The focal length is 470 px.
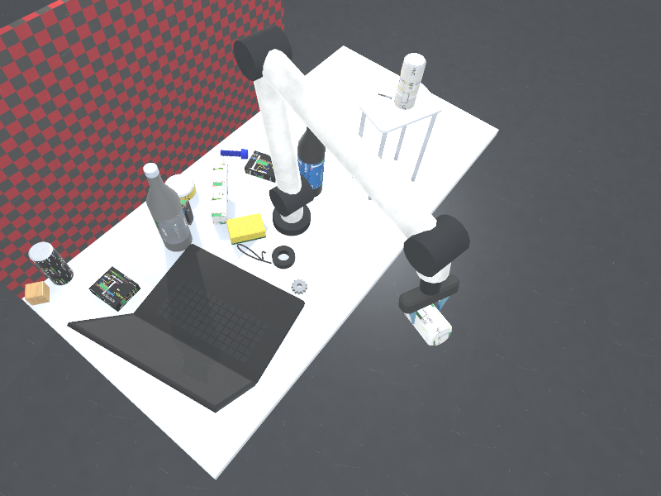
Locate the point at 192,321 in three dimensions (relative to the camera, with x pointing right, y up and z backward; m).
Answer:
(-0.343, -0.183, -1.173)

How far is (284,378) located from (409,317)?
1.107 feet

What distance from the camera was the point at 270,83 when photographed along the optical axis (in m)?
0.958

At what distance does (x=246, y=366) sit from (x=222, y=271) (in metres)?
0.268

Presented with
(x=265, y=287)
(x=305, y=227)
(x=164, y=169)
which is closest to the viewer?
(x=265, y=287)

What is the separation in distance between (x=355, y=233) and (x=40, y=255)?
794 mm

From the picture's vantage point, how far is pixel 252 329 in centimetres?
117.3

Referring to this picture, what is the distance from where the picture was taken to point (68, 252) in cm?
166.6

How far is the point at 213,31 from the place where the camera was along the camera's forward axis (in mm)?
1635

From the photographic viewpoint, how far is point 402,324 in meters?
2.007

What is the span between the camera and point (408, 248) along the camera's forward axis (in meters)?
0.871

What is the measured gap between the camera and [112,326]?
1041 millimetres

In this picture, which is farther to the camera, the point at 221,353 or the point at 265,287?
the point at 265,287

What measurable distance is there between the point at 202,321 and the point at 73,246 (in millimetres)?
788

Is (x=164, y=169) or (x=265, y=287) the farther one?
(x=164, y=169)

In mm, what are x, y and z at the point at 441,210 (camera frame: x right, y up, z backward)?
(549, 186, -2335)

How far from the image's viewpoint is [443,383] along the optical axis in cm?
188.8

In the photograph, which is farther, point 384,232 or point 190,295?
point 384,232

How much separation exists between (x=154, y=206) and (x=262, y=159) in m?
0.419

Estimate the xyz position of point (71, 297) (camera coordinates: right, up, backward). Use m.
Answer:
(-0.657, -0.125, -1.199)

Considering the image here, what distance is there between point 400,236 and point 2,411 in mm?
1571

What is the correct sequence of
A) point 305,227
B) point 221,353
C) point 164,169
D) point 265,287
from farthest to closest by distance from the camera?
point 164,169
point 305,227
point 265,287
point 221,353

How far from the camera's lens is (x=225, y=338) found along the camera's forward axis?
115.8 cm
